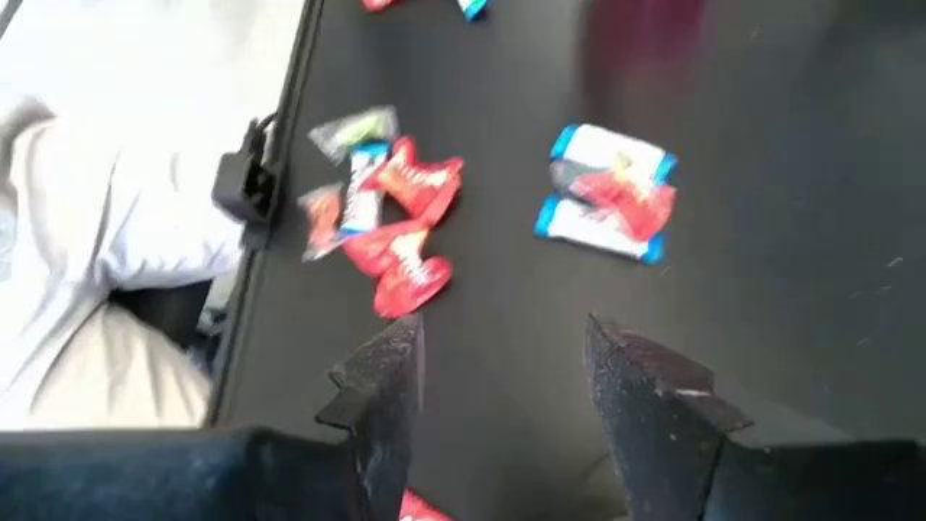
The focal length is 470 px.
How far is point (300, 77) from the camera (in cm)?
46.7
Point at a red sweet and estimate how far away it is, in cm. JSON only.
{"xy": [423, 185], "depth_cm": 38.1}
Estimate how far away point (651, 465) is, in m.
0.08
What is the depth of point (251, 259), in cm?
39.5
